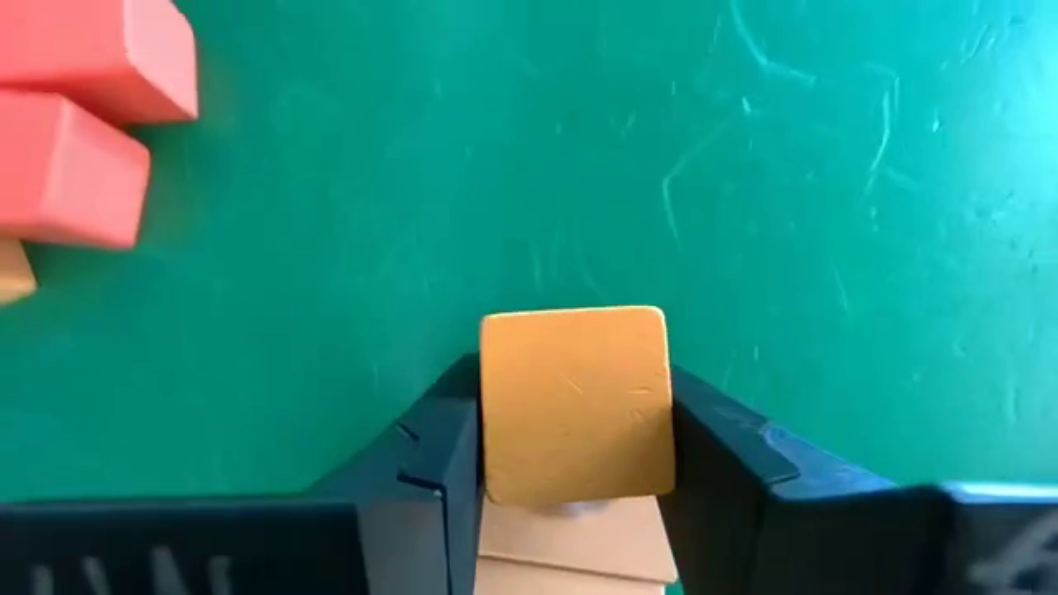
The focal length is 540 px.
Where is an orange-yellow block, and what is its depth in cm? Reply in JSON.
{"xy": [574, 362], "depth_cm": 8.6}
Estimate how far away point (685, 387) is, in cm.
9.0
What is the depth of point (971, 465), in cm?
15.2
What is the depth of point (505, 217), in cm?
15.5
